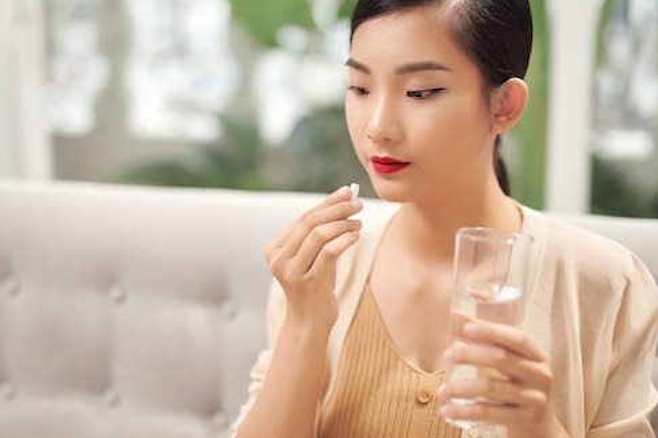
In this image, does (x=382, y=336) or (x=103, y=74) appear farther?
(x=103, y=74)

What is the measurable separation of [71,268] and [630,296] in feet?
3.66

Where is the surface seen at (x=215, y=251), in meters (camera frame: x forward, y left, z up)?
(1.70, 0.22, -0.06)

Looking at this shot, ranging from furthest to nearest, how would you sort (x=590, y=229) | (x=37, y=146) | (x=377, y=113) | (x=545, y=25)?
(x=37, y=146) → (x=545, y=25) → (x=590, y=229) → (x=377, y=113)

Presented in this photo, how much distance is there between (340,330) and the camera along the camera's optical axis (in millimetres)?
1255

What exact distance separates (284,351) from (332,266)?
0.14 meters

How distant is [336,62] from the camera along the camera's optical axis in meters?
3.65

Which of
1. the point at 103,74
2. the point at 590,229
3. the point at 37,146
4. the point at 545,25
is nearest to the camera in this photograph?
the point at 590,229

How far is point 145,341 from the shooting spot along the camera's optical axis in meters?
1.73

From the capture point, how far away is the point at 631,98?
3062 millimetres

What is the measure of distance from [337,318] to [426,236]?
174mm

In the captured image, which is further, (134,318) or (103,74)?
(103,74)

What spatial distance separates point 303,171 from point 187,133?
584 mm

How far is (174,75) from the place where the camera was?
3.91 meters

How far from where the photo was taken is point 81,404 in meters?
1.76

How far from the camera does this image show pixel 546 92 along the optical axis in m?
2.90

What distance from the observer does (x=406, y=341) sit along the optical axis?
1.23 m

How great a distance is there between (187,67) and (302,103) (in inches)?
22.2

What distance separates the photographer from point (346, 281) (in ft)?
4.23

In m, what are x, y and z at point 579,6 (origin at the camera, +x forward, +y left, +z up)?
(2.64, -0.77, 0.65)

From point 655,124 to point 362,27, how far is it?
7.22 feet

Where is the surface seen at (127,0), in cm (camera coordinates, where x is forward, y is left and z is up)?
(390, 91, 99)

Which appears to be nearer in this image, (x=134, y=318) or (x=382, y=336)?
(x=382, y=336)
